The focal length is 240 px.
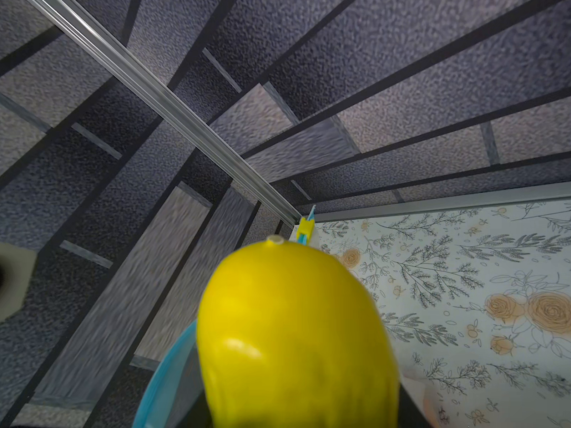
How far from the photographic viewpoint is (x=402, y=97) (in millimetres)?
305

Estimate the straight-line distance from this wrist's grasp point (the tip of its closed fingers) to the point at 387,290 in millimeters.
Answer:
312

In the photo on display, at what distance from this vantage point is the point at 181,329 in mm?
475

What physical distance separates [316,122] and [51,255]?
43.8 cm

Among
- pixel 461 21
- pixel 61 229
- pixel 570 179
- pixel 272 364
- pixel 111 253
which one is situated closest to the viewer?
pixel 272 364

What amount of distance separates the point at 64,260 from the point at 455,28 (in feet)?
1.88

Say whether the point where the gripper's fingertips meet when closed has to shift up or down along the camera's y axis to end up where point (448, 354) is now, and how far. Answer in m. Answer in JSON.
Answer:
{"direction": "down", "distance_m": 0.102}

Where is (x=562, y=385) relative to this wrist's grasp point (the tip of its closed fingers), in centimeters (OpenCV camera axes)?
(24.5, 9.4, 10.5)

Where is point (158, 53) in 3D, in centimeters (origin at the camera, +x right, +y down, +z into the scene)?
(-20.6, -24.4, 40.6)

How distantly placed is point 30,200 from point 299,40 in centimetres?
42.3

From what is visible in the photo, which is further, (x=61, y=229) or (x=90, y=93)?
(x=90, y=93)

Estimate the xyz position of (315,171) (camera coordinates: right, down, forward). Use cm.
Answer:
(6.3, -8.2, 48.8)

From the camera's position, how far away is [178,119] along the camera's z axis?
19.02 inches

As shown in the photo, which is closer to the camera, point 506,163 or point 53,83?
point 506,163

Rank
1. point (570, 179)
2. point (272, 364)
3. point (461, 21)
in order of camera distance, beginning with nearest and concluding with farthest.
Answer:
point (272, 364), point (461, 21), point (570, 179)

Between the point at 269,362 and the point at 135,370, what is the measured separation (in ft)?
1.62

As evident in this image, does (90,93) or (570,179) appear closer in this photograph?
(570,179)

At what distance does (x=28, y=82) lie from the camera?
369mm

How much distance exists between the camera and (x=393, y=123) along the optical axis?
0.34 metres

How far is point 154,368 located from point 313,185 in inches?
17.47

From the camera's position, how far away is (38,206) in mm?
365

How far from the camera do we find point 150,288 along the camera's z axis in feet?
1.47

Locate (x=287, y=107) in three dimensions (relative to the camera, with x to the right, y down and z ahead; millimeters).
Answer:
(5, -161, 393)

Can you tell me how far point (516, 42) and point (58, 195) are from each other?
0.60m

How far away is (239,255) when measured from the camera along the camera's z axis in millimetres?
72

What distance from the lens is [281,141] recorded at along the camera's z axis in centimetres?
46.1

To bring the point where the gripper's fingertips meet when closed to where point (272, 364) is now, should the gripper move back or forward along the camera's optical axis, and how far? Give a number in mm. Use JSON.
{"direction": "back", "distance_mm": 39}
